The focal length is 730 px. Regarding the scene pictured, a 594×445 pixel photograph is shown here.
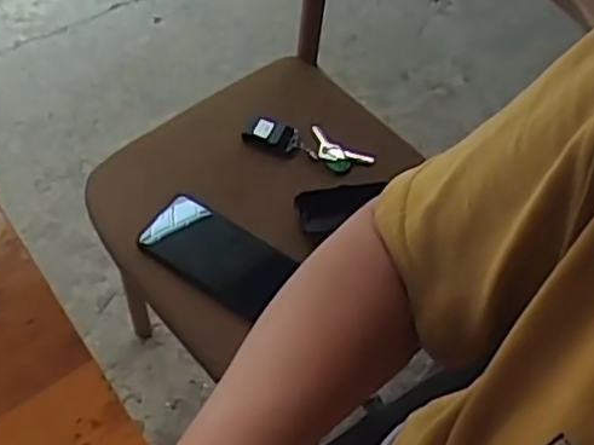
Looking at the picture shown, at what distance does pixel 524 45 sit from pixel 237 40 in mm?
557

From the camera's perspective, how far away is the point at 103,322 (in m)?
1.119

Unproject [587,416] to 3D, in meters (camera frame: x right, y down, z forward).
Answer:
(0.099, 0.066, 0.251)

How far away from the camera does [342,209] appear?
76.4 centimetres

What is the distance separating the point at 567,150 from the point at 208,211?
0.519 meters

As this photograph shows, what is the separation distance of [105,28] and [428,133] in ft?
2.182

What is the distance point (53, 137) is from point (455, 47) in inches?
33.81

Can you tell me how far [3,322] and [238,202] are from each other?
40.9 cm

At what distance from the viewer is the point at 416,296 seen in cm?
35.5

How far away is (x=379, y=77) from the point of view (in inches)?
58.52

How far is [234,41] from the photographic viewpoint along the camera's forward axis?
143.4 centimetres

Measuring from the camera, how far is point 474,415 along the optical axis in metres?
0.310

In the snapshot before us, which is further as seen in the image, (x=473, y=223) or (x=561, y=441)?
(x=473, y=223)

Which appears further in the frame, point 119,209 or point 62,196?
point 62,196

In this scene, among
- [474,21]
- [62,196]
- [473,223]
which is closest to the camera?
[473,223]

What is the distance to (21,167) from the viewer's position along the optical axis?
1273 mm

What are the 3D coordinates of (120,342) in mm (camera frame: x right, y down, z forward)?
(-269, 184, 1104)

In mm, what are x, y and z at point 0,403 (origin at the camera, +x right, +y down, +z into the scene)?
(-146, 89, 354)

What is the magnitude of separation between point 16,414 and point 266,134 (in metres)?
0.516

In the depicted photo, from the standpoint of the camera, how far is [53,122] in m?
1.344

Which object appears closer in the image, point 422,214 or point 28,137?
point 422,214

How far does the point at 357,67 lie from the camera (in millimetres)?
1471

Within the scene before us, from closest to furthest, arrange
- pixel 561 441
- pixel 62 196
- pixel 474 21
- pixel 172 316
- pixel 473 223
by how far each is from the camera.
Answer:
pixel 561 441
pixel 473 223
pixel 172 316
pixel 62 196
pixel 474 21
